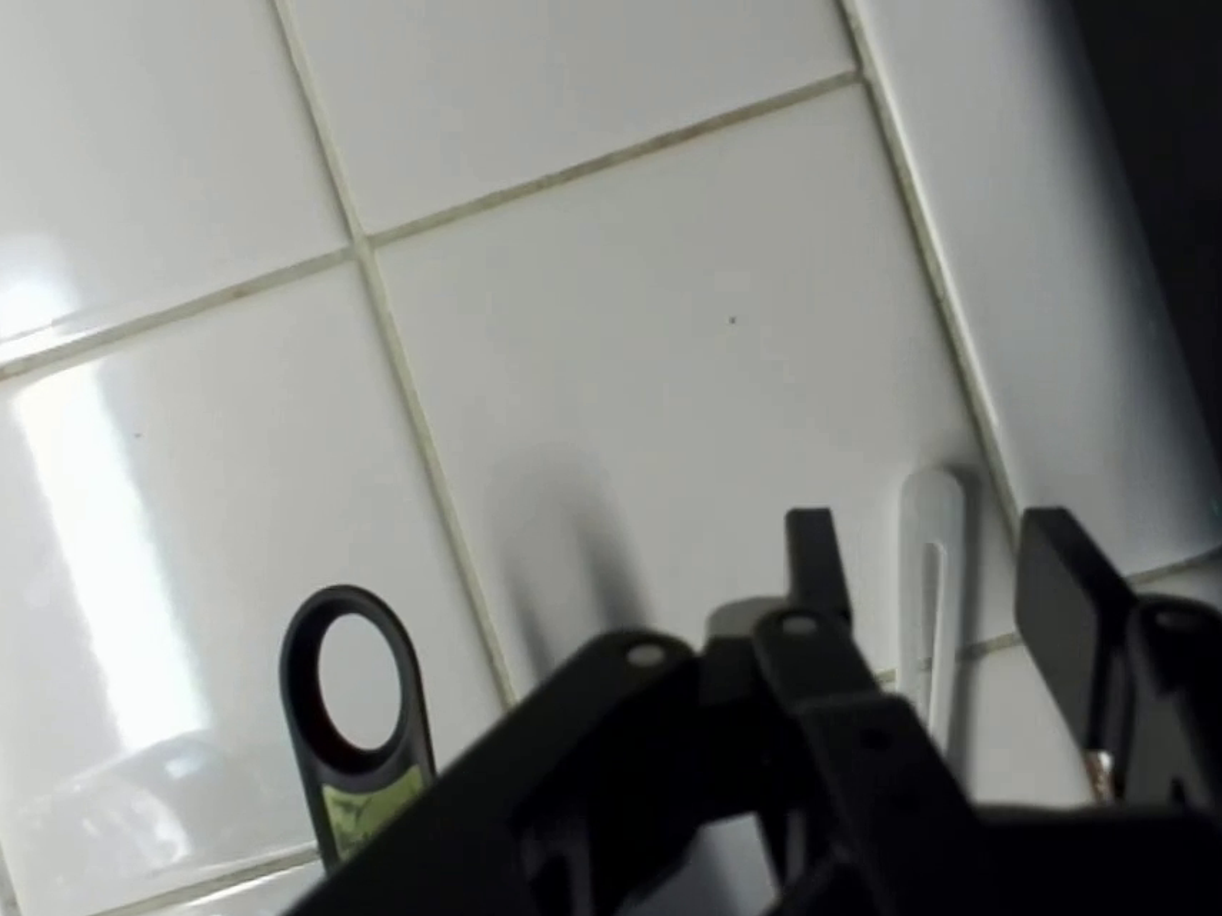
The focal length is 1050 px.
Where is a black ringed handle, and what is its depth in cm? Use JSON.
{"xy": [360, 759], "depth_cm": 17.4}
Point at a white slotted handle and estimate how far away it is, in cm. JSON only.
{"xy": [932, 499], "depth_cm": 20.0}
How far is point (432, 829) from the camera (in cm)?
8.6
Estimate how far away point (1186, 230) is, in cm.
107.2
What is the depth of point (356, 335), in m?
0.208
